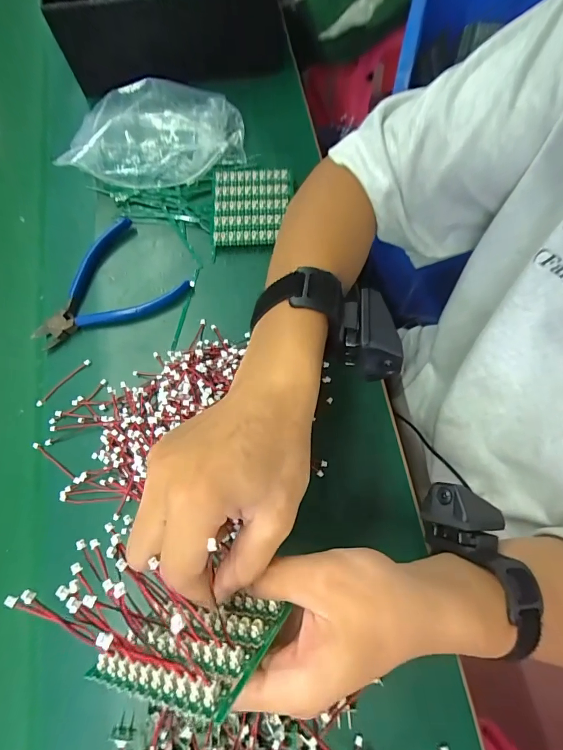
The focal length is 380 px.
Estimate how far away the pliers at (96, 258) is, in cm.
35.5
